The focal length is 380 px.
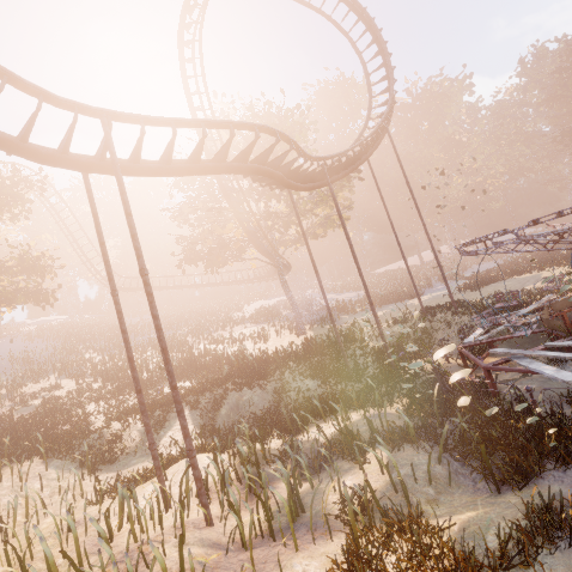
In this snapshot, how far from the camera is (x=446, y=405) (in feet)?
38.2

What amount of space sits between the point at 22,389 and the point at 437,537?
1154 inches

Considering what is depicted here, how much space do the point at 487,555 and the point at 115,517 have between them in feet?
26.3

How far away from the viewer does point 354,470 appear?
949 centimetres

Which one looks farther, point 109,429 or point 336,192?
point 336,192

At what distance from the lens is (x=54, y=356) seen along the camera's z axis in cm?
3278

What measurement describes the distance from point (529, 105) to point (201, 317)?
74051 mm

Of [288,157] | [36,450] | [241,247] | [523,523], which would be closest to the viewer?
[523,523]

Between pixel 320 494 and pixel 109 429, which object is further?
pixel 109 429

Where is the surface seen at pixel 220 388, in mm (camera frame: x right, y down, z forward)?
(-3118, 4675, 18298)

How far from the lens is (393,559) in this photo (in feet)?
20.6

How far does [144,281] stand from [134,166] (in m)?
3.48

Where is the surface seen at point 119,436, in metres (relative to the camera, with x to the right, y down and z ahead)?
(-6.81, 5.98, 15.81)

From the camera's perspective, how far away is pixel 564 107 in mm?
59684

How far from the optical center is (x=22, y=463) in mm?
13799

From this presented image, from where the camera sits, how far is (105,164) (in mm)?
9346

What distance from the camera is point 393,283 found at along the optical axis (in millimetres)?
52197

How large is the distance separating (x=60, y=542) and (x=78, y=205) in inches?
2516

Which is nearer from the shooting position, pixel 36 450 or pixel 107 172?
pixel 107 172

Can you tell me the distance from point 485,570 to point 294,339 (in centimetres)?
2495

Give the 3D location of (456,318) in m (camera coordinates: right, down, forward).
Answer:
(8.82, 1.59, 20.75)

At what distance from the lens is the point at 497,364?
36.1 feet

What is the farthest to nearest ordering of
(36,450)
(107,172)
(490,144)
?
(490,144)
(36,450)
(107,172)
